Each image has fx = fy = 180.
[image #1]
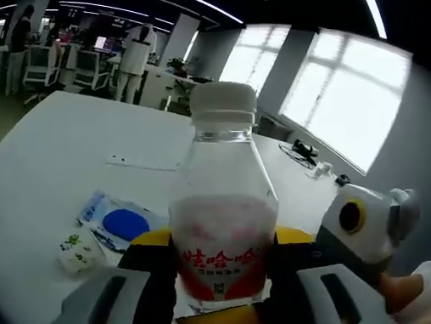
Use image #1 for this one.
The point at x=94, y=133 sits 0.56 m from the camera.
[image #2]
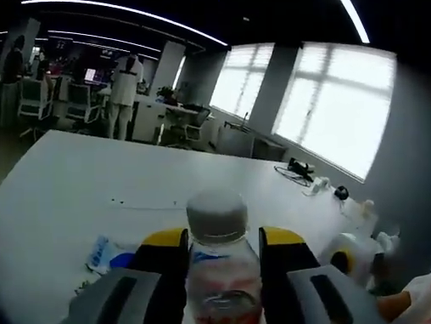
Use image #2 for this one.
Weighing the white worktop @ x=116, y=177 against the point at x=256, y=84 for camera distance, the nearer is the white worktop @ x=116, y=177.
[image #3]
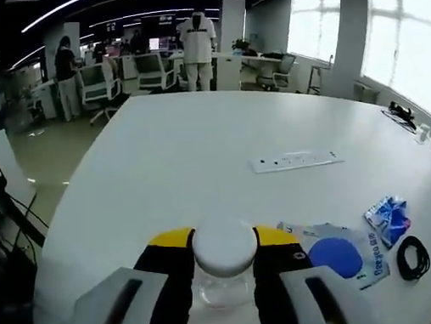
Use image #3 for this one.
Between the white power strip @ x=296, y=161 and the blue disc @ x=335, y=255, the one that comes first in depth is the blue disc.
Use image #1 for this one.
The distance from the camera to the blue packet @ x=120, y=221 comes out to 0.33 m.
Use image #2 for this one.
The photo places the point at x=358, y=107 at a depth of 1.71 m.
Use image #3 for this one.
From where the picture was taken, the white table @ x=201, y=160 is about 0.41 m away.
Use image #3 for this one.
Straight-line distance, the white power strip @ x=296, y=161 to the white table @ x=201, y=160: 0.23 m.
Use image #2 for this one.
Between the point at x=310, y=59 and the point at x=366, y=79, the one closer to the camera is the point at x=366, y=79.
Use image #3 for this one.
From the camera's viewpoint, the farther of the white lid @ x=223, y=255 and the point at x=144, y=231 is the point at x=144, y=231.
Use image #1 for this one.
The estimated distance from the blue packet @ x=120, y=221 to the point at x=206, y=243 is 0.34 m.
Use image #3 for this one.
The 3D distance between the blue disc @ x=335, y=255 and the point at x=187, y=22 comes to 2.74 m.
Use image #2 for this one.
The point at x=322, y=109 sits 2.21 m from the camera.
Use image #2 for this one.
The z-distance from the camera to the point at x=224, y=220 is 0.09 m.
